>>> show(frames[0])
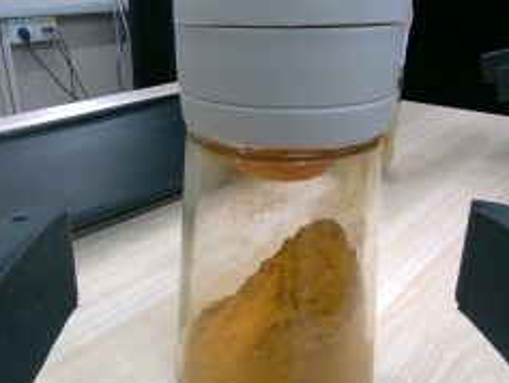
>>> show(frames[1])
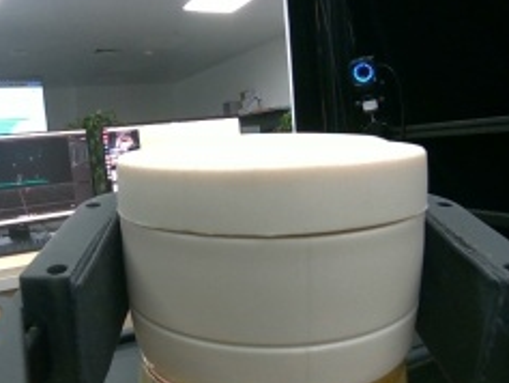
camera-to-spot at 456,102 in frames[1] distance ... 109 cm
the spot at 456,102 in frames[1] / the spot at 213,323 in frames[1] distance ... 114 cm
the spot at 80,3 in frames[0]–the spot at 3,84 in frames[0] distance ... 37 cm
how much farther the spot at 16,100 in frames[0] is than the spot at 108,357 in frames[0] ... 128 cm
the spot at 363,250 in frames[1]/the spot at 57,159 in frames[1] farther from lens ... the spot at 57,159 in frames[1]
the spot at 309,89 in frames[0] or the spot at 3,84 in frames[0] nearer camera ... the spot at 309,89 in frames[0]
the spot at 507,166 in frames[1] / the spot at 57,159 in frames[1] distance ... 141 cm
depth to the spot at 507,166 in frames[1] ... 101 cm
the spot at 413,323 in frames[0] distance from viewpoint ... 20 cm
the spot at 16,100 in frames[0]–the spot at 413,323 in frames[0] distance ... 155 cm
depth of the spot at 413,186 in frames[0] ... 34 cm
